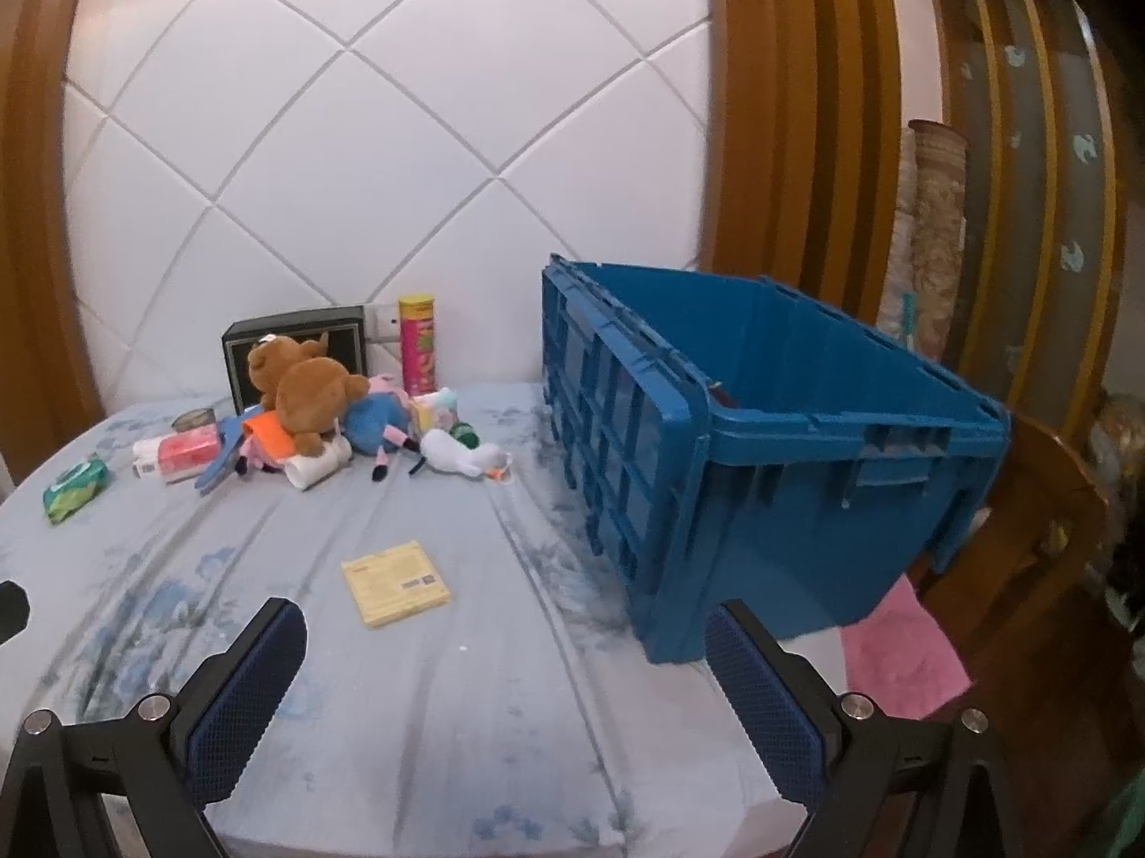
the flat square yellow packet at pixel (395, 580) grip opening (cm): 9.9
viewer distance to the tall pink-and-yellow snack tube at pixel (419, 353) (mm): 893
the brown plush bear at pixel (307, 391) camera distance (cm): 65.1
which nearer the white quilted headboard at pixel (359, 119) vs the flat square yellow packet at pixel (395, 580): flat square yellow packet
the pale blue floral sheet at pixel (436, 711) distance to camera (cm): 40.0
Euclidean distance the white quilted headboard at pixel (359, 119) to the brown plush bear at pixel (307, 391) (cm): 56.9
